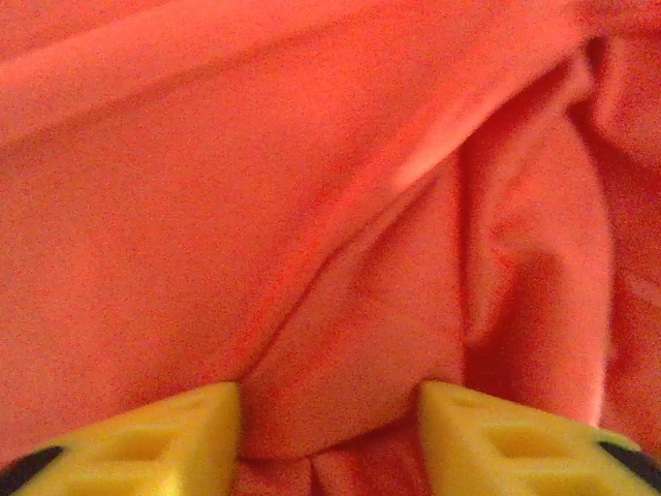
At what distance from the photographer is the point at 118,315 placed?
0.082 metres

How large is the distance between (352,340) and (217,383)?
0.099ft

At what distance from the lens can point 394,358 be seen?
8.9 centimetres

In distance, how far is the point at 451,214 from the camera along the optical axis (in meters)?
0.090

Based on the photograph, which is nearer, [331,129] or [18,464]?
[18,464]

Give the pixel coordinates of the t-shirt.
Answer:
(310, 207)

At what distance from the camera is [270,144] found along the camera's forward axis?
0.274ft

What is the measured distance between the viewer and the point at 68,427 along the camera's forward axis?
0.083 metres

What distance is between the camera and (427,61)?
88 millimetres

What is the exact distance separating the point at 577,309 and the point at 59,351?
10.7cm

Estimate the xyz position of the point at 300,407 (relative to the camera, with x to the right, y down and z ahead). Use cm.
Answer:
(-0.5, 3.5, 8.9)

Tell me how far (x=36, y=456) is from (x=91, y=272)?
33 millimetres

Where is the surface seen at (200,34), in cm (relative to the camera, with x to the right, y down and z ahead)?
(-2.4, -4.1, 7.7)

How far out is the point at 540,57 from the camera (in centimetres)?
8.4

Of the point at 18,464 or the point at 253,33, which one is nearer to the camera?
the point at 18,464

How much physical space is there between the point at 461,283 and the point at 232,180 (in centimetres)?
5.4

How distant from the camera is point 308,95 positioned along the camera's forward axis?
8.4 cm
